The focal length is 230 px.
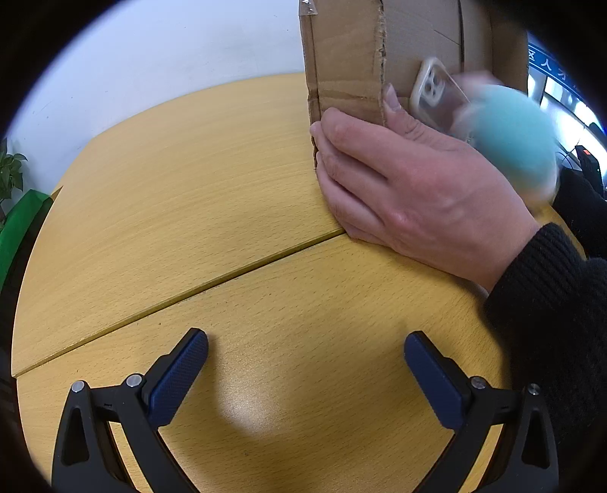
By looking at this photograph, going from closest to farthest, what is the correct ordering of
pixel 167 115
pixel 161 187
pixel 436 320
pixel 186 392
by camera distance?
pixel 186 392, pixel 436 320, pixel 161 187, pixel 167 115

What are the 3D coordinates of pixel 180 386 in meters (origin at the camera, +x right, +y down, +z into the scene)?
(-0.049, 0.052, 0.072)

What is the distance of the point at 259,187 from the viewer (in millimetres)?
180

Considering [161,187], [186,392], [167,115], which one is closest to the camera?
[186,392]

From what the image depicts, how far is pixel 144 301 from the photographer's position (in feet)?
0.40

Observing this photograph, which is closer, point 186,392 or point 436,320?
point 186,392

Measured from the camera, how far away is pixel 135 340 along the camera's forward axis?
105 millimetres

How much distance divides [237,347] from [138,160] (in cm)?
29.3

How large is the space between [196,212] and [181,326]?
0.302 feet

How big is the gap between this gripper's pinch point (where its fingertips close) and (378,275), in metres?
0.05

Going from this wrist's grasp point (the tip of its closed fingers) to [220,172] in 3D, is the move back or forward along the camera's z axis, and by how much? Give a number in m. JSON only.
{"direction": "forward", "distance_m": 0.066}

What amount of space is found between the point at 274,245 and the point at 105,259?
0.482ft

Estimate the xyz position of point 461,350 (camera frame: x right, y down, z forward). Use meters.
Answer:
(0.090, 0.054, 0.102)

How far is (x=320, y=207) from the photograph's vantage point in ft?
0.54

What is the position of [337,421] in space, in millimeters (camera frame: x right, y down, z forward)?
(15, 76, 87)

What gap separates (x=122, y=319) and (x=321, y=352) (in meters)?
0.13

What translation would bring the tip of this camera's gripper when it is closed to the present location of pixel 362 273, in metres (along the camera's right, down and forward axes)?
(0.035, -0.024, 0.003)

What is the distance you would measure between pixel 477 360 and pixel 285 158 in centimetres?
22.4

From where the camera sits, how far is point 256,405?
9.1cm

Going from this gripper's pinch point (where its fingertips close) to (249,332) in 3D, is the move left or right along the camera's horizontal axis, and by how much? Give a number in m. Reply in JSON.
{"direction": "left", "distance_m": 0.028}

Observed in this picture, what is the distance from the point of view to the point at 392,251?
14.3 centimetres

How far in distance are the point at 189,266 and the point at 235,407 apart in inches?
3.57

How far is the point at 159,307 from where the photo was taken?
4.72 inches

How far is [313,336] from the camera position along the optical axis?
0.11 metres

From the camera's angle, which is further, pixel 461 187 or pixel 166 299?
pixel 166 299

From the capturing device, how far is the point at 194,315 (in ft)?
0.39
